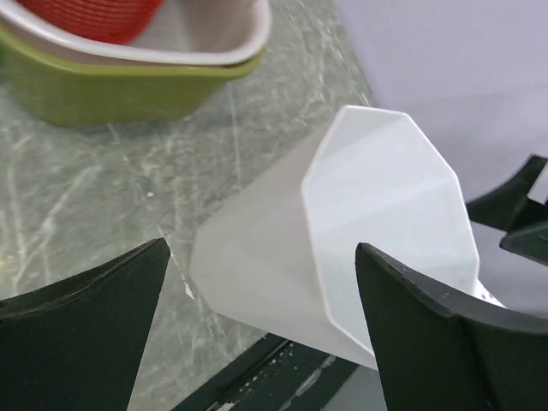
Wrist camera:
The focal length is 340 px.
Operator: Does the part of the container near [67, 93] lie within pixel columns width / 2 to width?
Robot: no
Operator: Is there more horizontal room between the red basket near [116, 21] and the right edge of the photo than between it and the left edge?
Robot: yes
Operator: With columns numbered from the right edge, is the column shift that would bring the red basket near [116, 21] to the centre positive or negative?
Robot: negative
